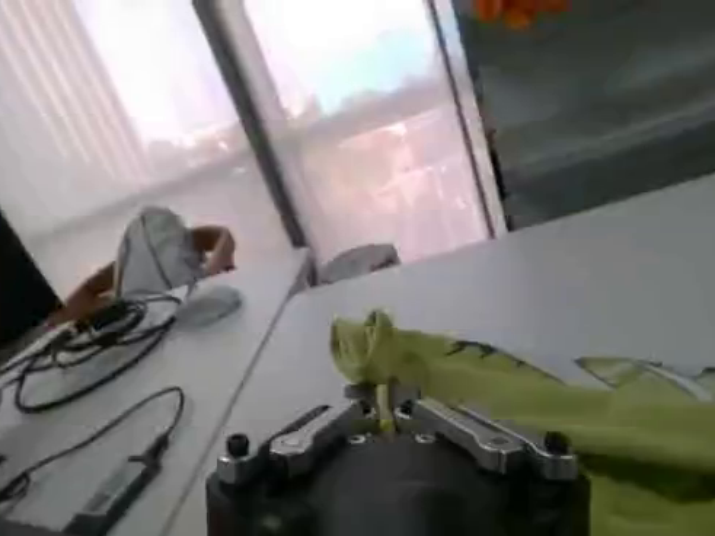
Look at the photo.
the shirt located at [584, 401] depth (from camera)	293 mm.
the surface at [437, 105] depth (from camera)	1568 mm.
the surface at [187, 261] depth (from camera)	1489 mm.
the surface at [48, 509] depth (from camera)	404 mm.
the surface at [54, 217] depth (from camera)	1964 mm.
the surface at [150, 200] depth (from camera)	1886 mm.
